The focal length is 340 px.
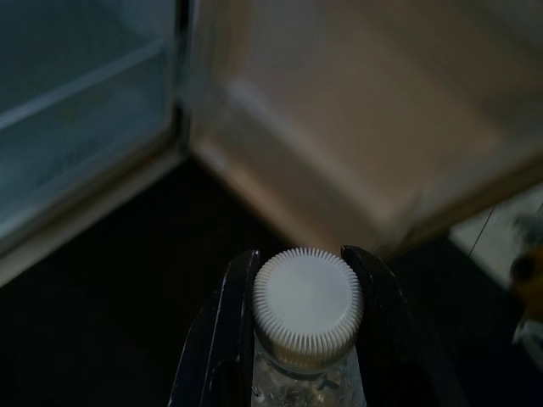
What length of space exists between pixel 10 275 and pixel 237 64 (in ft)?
1.974

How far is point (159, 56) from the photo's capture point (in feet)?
1.708

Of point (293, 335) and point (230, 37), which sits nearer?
point (293, 335)

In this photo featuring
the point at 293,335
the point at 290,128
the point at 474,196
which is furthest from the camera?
the point at 290,128

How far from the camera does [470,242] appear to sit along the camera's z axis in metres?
0.940

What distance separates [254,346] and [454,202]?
0.420m

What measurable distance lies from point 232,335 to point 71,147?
22.82 inches

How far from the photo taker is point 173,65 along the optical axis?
0.553 metres

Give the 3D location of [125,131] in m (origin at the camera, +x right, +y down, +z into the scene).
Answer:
(-0.259, -0.117, 0.602)

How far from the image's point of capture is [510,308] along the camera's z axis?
901 mm

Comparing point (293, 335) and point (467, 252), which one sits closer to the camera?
point (293, 335)

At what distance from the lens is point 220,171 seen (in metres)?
0.734

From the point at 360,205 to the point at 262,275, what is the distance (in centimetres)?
49.9

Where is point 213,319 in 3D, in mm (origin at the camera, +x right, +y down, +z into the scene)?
(-13, 26, 74)

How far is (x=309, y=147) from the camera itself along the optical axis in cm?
57.2

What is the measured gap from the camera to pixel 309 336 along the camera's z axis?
7.7 cm

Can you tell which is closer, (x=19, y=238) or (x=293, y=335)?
(x=293, y=335)

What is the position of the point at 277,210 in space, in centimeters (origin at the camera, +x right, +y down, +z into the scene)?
(0.9, 2.5, 73.1)

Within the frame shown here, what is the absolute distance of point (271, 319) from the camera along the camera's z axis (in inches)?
3.10

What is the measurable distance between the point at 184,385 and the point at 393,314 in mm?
45

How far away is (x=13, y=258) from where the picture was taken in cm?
68.7

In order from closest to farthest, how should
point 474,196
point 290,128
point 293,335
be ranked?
point 293,335, point 474,196, point 290,128

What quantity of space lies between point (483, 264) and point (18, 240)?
1091mm
